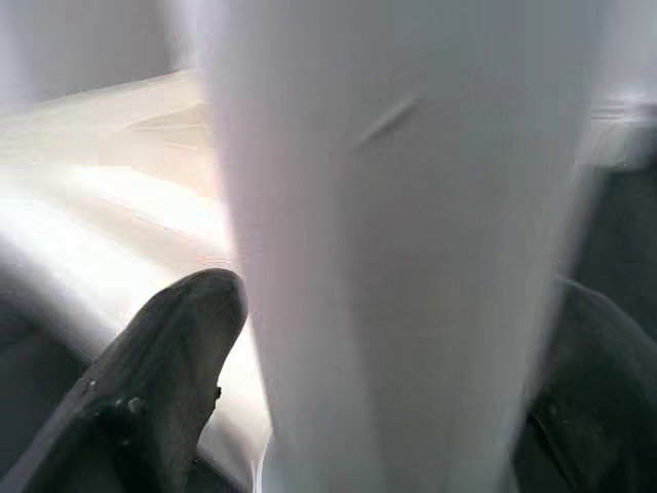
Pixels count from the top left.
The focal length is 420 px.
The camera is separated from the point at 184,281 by 3.4 in.
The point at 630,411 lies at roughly 2.5 in from the camera.
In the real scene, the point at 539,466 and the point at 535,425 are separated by 0.4 in, point to point.
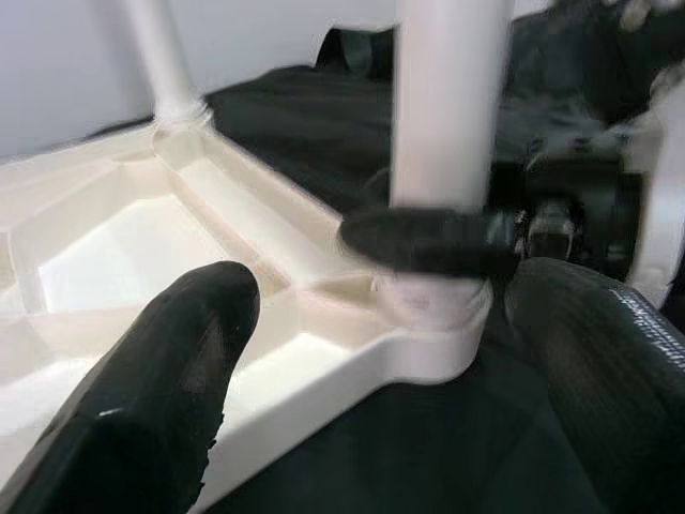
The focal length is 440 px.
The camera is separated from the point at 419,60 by 5.7 in.
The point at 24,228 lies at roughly 10.3 in from the camera.
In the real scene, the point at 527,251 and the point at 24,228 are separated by 11.1 in, point to point.
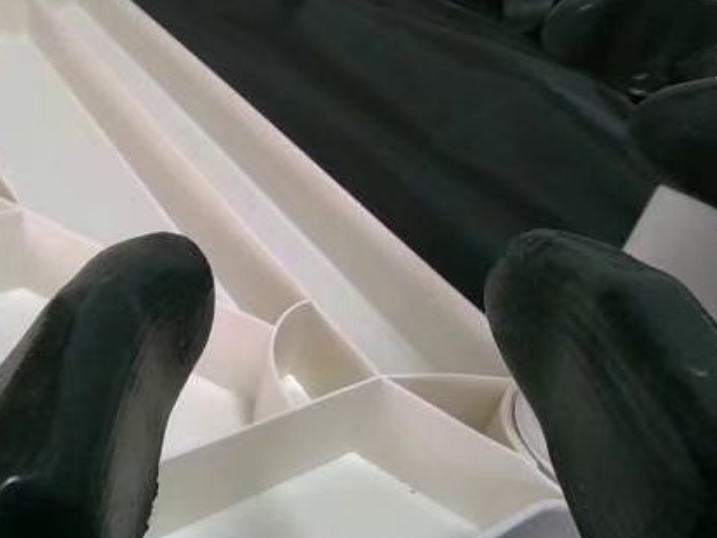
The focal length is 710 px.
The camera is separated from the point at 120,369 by 2.6 in.
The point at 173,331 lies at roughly 3.3 in from the camera.
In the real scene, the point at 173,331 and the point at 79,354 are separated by 0.8 in, point to point.
